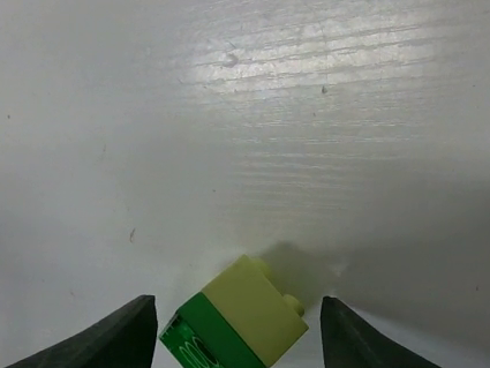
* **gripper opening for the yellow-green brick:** 1.8 cm
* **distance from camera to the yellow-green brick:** 13.4 cm
